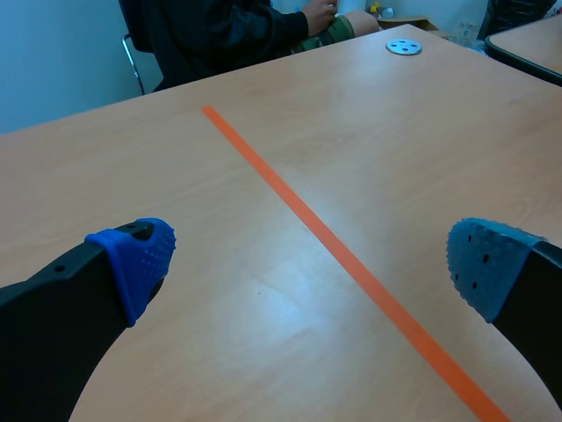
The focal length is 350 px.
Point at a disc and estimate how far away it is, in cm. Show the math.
Pixel: (404, 47)
Edge pixels: (385, 47), (421, 47)
Span in pixels = 421 − 385 = 36 px
Actual span ≈ 7.2 cm
Distance from the camera = focal length × actual span ÷ span in pixels = 350 × 7.2 ÷ 36 = 70.0 cm
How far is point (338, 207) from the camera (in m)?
0.412
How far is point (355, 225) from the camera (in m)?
0.394
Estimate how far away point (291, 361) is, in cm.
29.8
